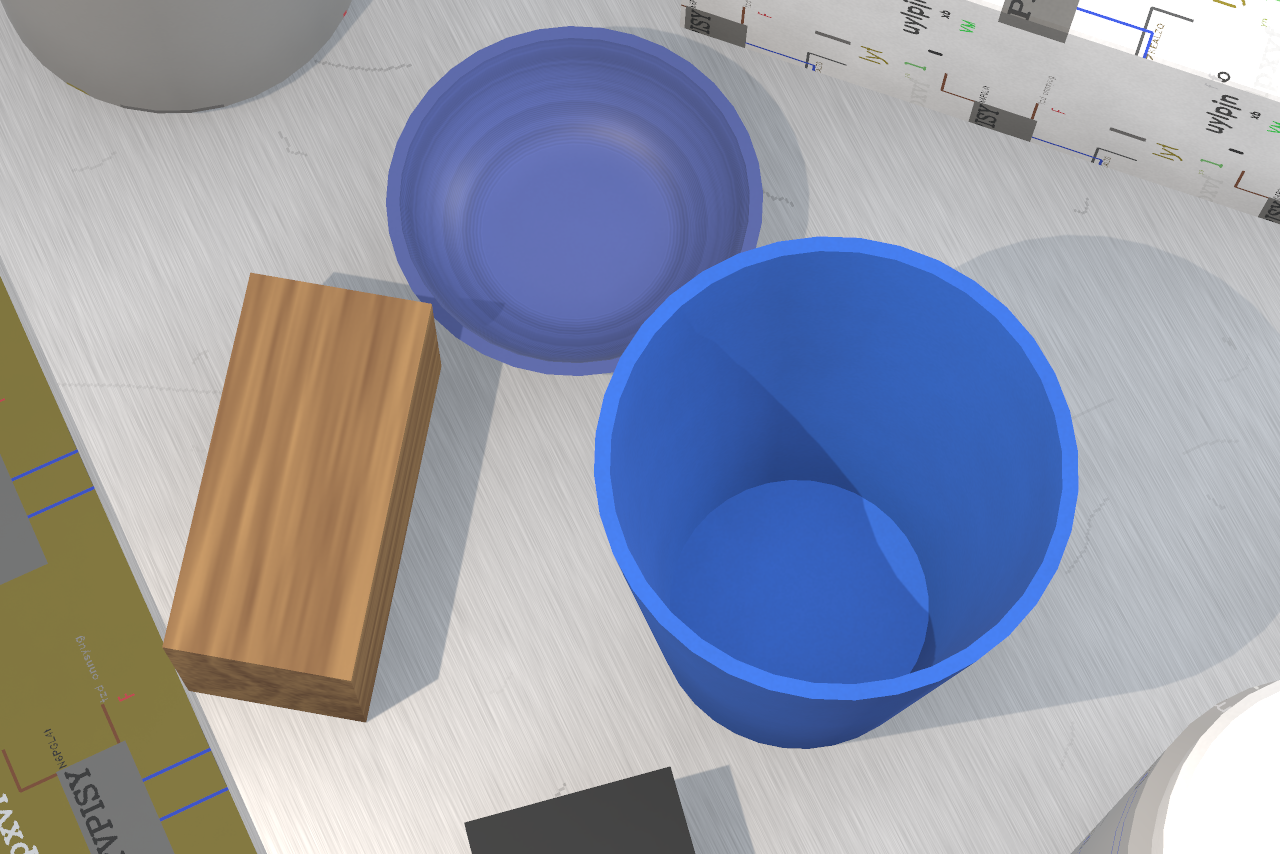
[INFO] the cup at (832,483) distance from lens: 0.65 m.
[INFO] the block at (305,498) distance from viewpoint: 0.61 m.
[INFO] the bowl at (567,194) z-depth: 0.67 m.
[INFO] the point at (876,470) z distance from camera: 0.64 m.
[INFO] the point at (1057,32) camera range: 0.63 m.
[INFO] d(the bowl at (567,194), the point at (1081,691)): 0.16 m.
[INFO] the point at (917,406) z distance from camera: 0.60 m.
